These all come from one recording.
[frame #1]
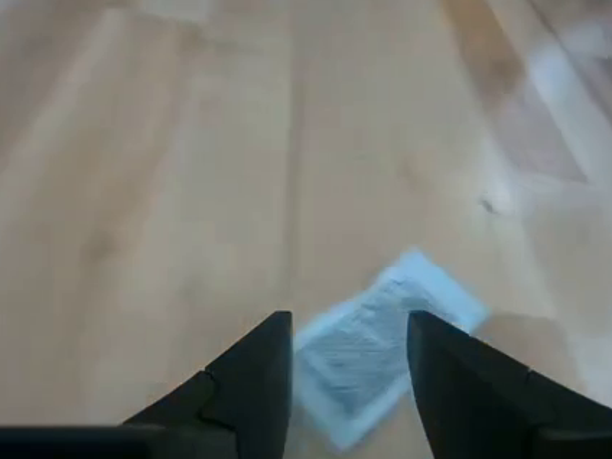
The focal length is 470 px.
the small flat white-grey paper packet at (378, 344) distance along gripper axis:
19 mm.
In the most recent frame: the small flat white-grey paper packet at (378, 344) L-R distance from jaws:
9 mm right.
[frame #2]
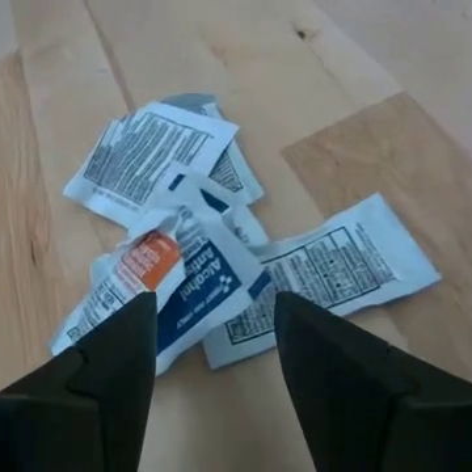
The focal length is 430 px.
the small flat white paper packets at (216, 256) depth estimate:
120 mm.
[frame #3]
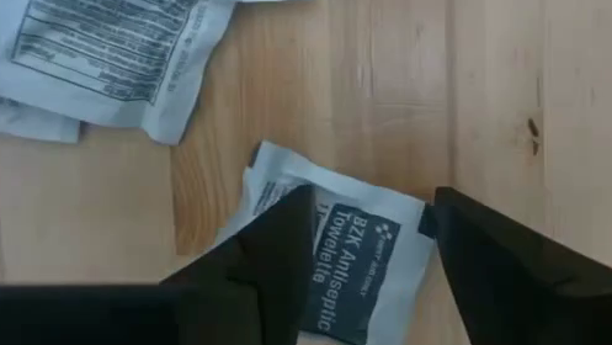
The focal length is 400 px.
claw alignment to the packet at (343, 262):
9 mm left, then 7 mm down.
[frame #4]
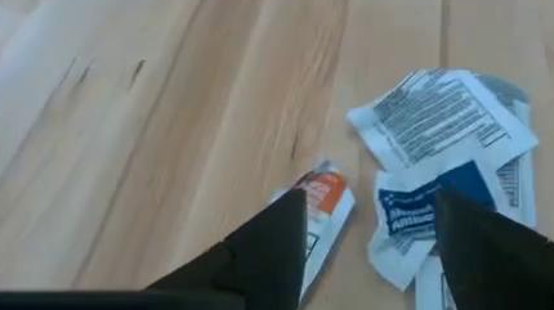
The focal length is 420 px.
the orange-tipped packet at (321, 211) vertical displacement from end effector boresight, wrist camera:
19 mm down.
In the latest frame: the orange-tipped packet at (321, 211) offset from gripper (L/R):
15 mm left.
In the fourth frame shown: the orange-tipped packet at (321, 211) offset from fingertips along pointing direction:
32 mm.
